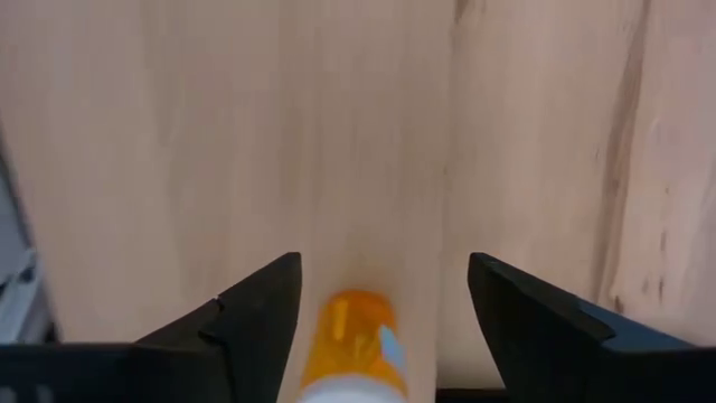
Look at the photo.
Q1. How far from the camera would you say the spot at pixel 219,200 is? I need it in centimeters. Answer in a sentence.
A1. The distance from the camera to the spot at pixel 219,200 is 16.3cm.

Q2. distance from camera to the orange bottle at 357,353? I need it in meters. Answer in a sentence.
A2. The depth of the orange bottle at 357,353 is 0.128m.

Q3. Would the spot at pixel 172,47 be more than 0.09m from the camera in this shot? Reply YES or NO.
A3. YES.

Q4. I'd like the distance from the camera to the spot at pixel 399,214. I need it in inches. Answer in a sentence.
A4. From the viewpoint of this photo, the spot at pixel 399,214 is 6.4in away.

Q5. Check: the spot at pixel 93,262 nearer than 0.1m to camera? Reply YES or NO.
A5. NO.

